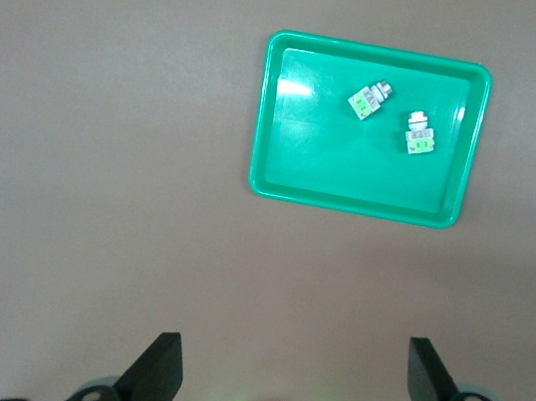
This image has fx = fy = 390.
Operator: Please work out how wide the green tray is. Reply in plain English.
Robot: The green tray measures 33.5 cm across.
